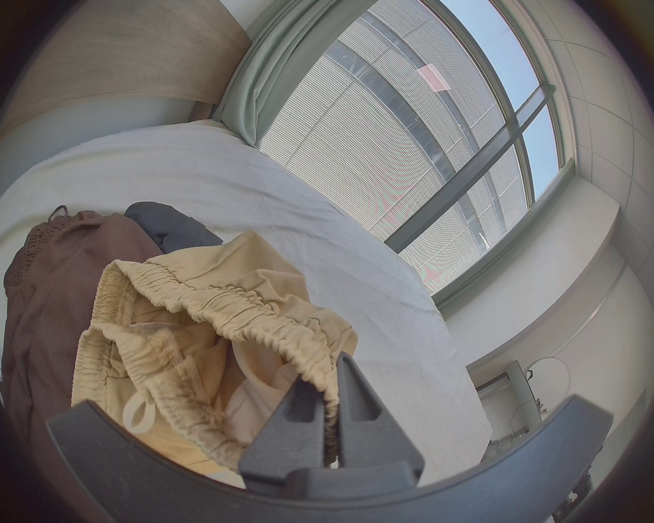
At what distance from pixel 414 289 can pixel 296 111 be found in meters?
1.308

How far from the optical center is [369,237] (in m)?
1.132

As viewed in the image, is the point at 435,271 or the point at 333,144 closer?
the point at 333,144

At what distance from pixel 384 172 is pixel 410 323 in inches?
39.87

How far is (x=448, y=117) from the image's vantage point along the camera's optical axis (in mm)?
875

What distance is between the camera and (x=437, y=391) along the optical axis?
43.8 cm

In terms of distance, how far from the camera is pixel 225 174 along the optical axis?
445mm

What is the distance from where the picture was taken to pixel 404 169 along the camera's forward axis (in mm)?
1132

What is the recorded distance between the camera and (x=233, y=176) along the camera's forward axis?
0.473 meters

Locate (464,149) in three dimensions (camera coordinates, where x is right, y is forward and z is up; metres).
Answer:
(1.099, 1.035, 0.895)

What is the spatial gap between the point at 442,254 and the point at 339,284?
1570 mm

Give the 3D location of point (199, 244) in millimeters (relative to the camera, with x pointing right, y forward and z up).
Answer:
(-178, 212, 24)

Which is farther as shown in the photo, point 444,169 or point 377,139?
point 444,169

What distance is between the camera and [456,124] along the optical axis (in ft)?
2.975

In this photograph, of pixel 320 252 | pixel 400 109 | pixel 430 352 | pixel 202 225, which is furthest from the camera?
pixel 400 109

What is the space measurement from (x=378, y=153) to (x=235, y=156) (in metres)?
0.898

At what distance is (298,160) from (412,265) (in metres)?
1.364

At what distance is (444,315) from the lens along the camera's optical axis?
1.773 metres

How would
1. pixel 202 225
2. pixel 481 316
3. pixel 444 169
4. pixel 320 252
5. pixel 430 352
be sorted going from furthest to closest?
pixel 481 316 > pixel 444 169 > pixel 430 352 > pixel 320 252 > pixel 202 225

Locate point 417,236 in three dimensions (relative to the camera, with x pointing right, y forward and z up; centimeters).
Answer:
(75.4, 136.2, 21.1)

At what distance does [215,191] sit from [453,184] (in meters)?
1.587

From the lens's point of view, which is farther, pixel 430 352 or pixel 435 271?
pixel 435 271

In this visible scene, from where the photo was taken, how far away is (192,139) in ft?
1.433
